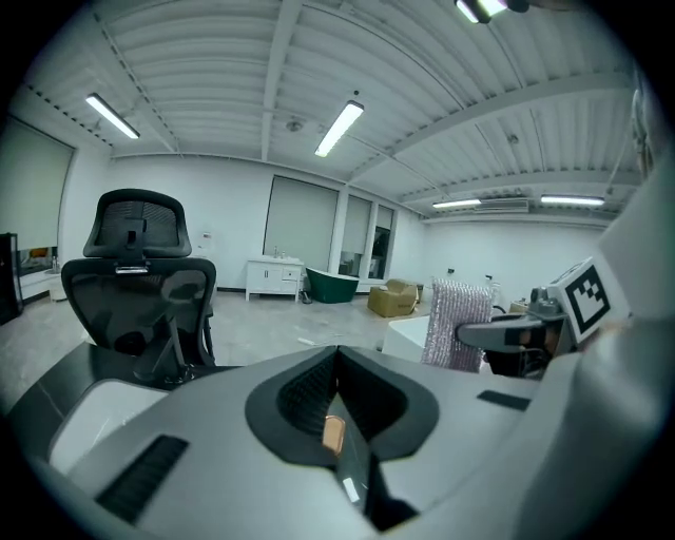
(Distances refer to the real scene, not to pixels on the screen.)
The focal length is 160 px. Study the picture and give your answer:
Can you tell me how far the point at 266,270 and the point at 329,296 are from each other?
134.7cm

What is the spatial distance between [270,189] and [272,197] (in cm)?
18.7

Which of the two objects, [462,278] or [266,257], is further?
[462,278]

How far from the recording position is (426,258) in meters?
4.957

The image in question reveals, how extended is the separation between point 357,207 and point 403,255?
2.073 meters

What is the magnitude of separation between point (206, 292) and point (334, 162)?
345.3 centimetres

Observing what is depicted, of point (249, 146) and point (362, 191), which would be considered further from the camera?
point (362, 191)

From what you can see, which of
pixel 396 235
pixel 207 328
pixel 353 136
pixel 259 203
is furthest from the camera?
pixel 396 235

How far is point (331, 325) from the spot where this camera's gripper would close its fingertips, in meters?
2.331

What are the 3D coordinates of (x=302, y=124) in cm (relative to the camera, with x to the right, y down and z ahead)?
(-41.6, -176.7, 152.0)

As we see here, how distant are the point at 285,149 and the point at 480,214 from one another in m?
4.861

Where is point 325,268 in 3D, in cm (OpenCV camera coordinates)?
(-27.3, -2.7, 393.3)

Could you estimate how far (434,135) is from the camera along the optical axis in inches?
58.26

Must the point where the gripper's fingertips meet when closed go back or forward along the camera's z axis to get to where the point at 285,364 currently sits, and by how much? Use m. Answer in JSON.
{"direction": "back", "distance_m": 0.031}

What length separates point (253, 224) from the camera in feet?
9.635

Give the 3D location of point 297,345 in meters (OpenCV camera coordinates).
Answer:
(-0.435, 0.862, 1.674)

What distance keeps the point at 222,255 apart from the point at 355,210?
3.307 metres

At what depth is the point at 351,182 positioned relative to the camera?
3490 mm

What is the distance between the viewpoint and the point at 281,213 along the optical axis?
10.633 feet

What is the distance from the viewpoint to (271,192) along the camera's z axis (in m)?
3.072

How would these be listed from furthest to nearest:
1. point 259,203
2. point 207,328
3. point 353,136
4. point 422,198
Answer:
1. point 422,198
2. point 259,203
3. point 353,136
4. point 207,328

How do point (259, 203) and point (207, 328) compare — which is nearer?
point (207, 328)

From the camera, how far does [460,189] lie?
2691 mm

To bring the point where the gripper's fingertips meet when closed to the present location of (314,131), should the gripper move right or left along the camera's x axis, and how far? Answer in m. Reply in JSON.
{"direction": "left", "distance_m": 0.344}

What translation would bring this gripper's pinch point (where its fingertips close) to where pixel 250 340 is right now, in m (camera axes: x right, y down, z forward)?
(-0.972, 0.742, 1.464)

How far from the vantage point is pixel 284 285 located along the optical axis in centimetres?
291.3

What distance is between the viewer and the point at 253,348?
4.754 ft
